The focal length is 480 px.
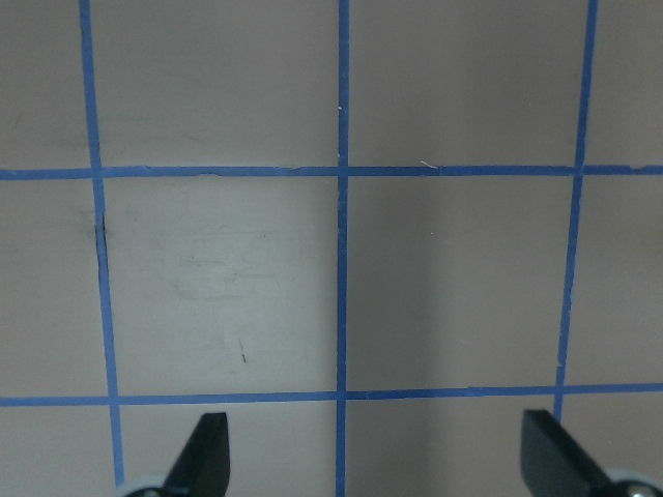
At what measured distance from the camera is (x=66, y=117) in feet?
1.501

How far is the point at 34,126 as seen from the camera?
0.457 meters

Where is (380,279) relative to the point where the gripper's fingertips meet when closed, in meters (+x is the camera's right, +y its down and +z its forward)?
(0.034, -0.026, 0.337)

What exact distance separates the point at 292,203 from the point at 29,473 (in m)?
0.408

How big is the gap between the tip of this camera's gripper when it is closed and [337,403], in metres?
0.373

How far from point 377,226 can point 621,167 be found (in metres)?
0.257

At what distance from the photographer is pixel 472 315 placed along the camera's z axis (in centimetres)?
50.8

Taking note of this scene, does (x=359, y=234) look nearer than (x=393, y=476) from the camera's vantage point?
Yes

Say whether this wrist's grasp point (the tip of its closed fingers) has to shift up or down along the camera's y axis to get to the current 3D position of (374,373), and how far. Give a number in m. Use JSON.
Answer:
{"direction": "down", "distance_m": 0.076}

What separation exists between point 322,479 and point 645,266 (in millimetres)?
419

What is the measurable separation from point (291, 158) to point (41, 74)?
9.72 inches

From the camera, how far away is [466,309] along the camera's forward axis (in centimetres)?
50.7

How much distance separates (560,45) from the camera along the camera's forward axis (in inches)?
18.41

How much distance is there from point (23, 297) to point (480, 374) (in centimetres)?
48.1

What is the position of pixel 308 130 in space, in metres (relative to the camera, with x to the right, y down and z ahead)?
(-0.027, -0.115, 0.470)

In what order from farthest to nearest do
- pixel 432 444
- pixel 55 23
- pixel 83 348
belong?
pixel 432 444 > pixel 83 348 > pixel 55 23

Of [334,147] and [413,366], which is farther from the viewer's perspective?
[413,366]

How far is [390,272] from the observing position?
1.628ft

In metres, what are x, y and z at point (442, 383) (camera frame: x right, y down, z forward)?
(0.116, 0.147, 0.519)

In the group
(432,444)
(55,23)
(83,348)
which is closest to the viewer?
(55,23)

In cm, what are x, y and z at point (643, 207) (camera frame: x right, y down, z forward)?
(32.1, -4.2, 49.8)

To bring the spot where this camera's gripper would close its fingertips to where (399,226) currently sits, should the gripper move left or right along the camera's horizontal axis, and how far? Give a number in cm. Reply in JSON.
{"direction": "right", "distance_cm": 5.3}

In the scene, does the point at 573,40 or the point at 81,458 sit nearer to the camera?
the point at 573,40

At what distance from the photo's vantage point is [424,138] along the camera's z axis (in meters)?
0.476

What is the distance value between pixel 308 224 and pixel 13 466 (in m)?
0.411

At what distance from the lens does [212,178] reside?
1.552 ft

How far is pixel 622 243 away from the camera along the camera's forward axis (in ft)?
1.650
